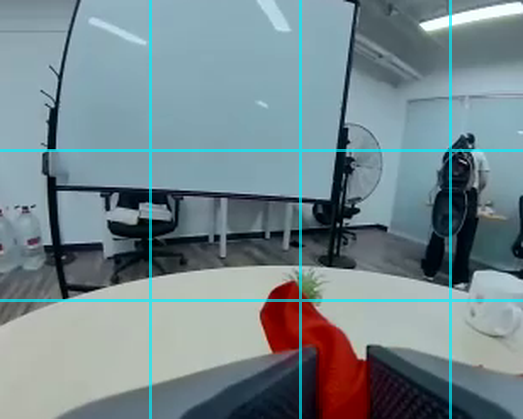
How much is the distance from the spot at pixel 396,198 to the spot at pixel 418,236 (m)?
0.78

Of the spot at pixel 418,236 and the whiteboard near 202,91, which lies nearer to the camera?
whiteboard near 202,91

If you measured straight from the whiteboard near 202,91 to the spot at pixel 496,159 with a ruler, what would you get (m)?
3.53

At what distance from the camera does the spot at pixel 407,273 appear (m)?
2.29

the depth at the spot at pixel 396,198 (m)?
3.96

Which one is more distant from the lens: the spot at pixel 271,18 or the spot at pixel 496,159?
spot at pixel 496,159

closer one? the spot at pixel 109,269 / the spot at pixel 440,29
spot at pixel 109,269

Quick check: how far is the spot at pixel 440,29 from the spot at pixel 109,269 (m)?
5.30

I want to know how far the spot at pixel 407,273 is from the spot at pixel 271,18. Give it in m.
2.47

